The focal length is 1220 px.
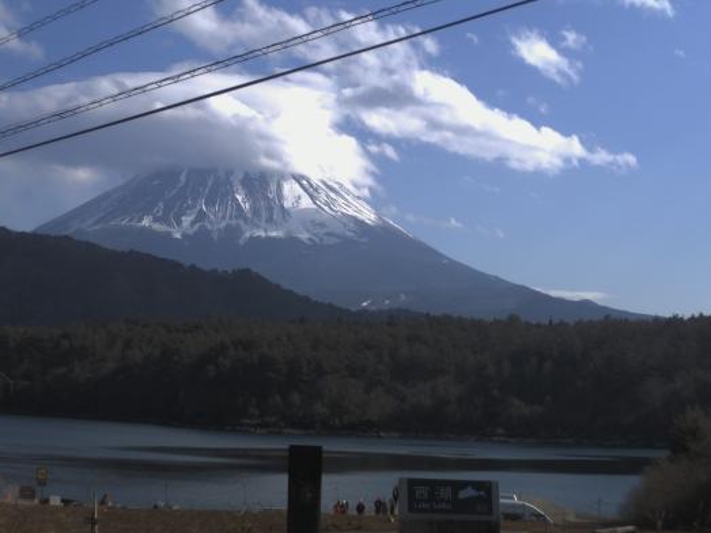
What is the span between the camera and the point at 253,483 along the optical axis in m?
62.5

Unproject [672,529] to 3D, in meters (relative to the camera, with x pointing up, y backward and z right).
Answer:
(-5.14, -23.81, 6.18)

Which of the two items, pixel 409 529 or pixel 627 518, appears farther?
pixel 627 518

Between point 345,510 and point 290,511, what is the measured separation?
14816 millimetres

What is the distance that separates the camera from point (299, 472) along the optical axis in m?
18.3

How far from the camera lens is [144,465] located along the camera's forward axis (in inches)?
2993

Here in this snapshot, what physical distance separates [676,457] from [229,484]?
31.5m

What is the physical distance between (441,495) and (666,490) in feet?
43.2

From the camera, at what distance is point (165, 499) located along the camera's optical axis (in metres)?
50.2

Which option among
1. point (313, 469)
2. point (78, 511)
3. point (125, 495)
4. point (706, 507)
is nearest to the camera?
point (313, 469)

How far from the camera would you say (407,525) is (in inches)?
725

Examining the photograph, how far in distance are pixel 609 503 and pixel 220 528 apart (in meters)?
39.2

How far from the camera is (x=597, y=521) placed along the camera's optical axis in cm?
2843

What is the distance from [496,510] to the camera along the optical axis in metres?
18.8

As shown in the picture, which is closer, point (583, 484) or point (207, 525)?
point (207, 525)

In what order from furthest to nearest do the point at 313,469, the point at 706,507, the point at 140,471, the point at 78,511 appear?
the point at 140,471 → the point at 706,507 → the point at 78,511 → the point at 313,469

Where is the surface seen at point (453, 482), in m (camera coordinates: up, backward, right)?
(-3.28, -18.63, 1.49)

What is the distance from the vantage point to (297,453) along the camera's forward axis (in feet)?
61.4

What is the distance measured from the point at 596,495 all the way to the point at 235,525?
46167 mm

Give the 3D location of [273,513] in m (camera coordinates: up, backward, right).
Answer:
(-4.56, -22.70, -1.51)

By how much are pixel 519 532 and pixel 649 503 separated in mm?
10266

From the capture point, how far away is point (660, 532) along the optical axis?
2132 centimetres

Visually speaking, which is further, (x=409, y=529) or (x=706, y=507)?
(x=706, y=507)
